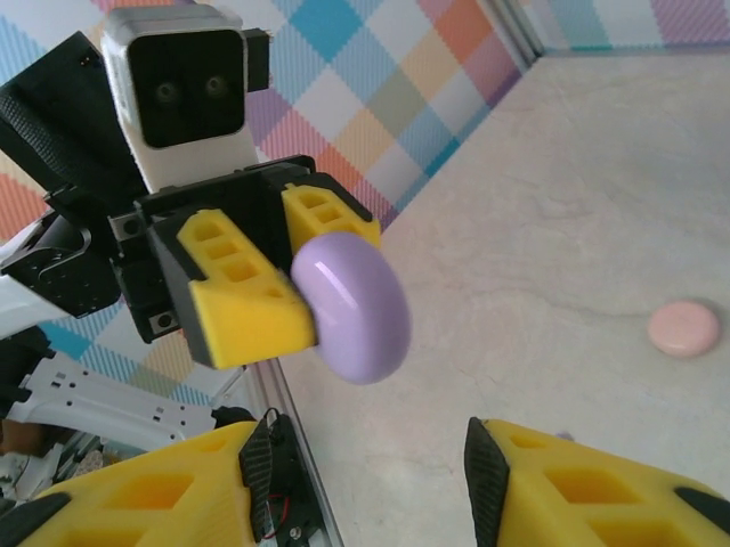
Does the end effector have to travel left to line up with the pink disc at (x=684, y=328)?
(A) No
(B) Yes
(A)
How far should the hand move laterally to line up with the charging case at (x=355, y=305)?
0.3 cm to the left
vertical offset of the charging case at (x=355, y=305) from the tool axis in the gripper's frame?
0.9 cm up
